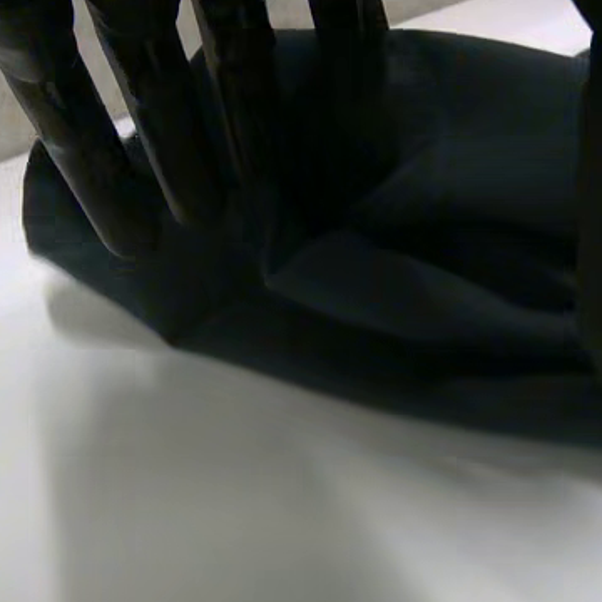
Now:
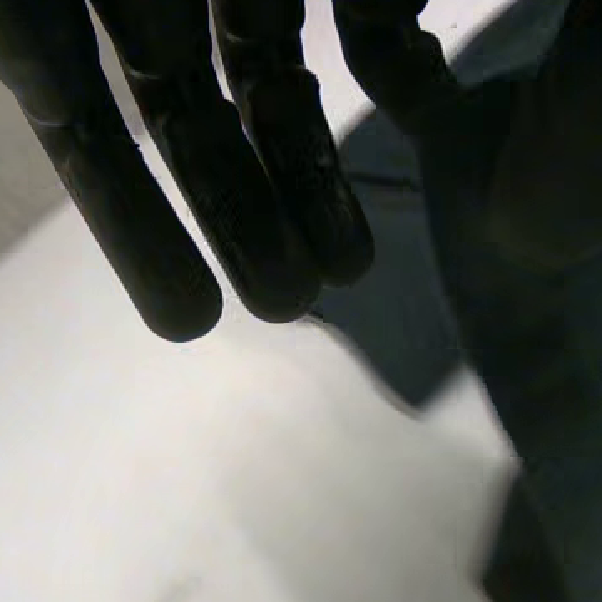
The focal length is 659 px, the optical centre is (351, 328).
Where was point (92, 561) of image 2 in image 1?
out of view
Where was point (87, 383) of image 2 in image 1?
out of view
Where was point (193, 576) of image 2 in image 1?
out of view
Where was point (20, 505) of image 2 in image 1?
out of view
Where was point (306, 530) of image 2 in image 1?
out of view
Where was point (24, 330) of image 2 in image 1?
out of view
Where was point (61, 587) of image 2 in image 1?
out of view
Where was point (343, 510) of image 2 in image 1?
out of view
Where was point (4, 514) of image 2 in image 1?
out of view
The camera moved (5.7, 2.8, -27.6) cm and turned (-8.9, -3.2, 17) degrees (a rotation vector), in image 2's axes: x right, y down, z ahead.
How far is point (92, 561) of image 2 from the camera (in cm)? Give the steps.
In image 1: out of view, so can't triangulate
Depth ~ 35.5 cm
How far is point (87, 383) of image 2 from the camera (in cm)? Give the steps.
In image 1: out of view, so can't triangulate
Depth ~ 47.6 cm
